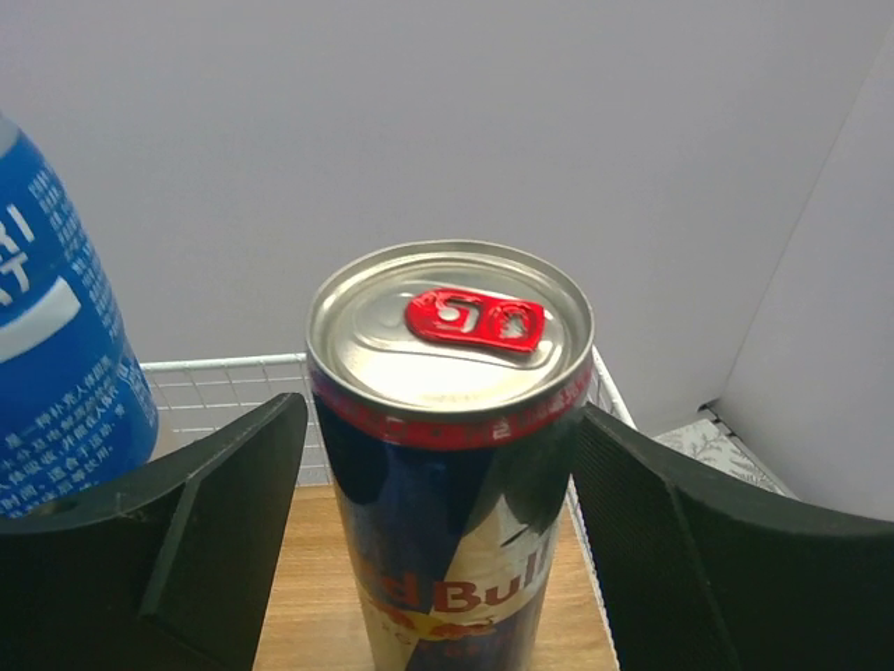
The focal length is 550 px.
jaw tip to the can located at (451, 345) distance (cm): 5.8
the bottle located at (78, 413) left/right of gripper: left
